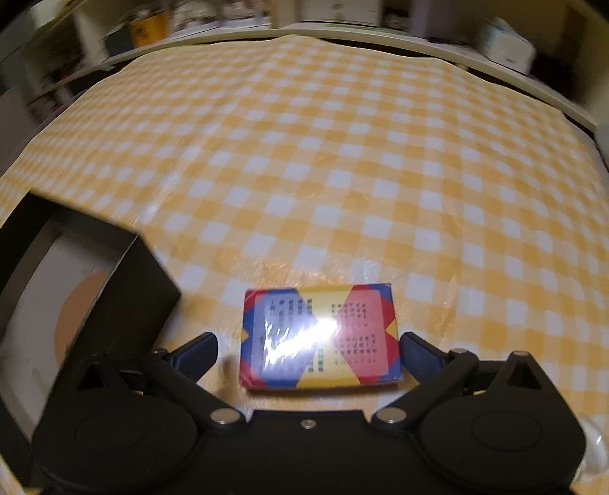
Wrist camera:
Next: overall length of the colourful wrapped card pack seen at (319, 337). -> 75 mm
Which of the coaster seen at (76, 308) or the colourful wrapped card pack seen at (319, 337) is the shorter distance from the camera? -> the colourful wrapped card pack
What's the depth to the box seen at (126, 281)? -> 128 mm
